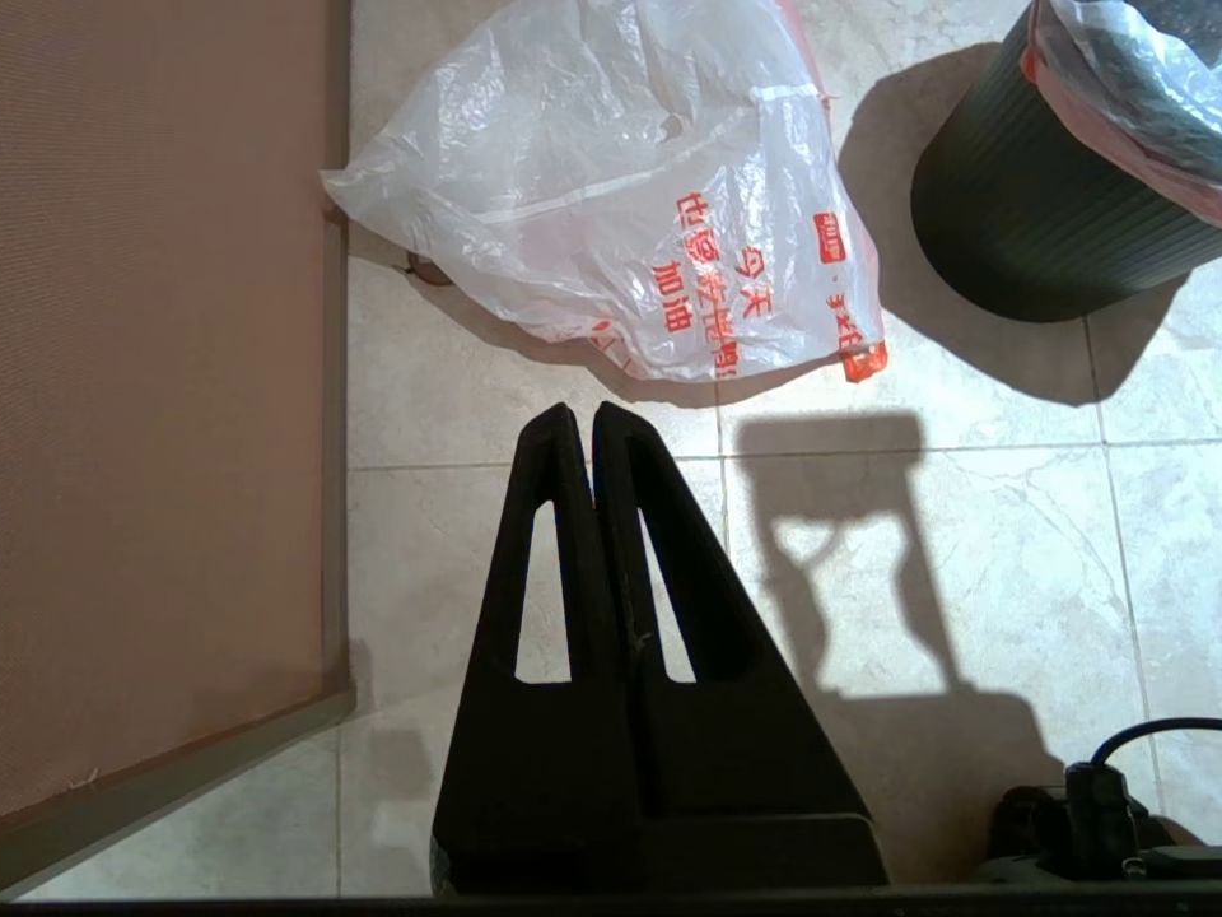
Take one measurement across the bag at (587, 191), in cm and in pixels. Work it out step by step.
True size ≈ 37.8 cm
Endpoints: (329, 191), (844, 191)
Apparent size = 844 − 329 = 515 px
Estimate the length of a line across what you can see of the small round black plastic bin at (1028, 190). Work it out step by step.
True size ≈ 18.1 cm
Endpoints: (953, 114), (1132, 295)
Apparent size = √((1132 − 953)² + (295 − 114)²) = 255 px
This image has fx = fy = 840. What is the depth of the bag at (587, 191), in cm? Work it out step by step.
Depth = focal length × true size ÷ apparent size = 840 × 37.8 ÷ 515 = 61.7 cm
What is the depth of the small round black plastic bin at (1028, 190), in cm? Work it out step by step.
Depth = focal length × true size ÷ apparent size = 840 × 18.1 ÷ 255 = 59.6 cm
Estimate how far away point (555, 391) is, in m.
0.687
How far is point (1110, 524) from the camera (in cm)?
64.7
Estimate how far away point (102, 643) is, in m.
0.350
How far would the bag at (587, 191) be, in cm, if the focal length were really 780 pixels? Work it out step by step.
Depth = focal length × true size ÷ apparent size = 780 × 37.8 ÷ 515 = 57.3 cm
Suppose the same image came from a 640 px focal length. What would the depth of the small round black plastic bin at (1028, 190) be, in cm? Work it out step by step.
Depth = focal length × true size ÷ apparent size = 640 × 18.1 ÷ 255 = 45.4 cm
